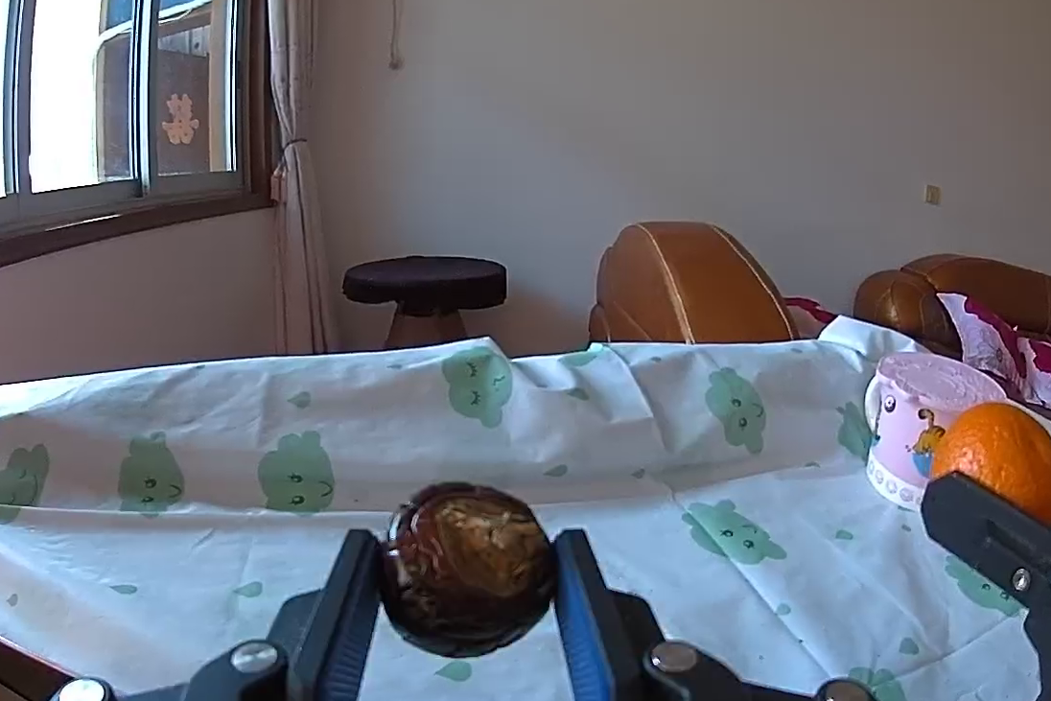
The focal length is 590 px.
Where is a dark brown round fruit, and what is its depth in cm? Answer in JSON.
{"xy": [470, 570], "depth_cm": 10.5}
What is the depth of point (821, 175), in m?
2.051
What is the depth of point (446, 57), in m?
2.152
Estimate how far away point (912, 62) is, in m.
1.746
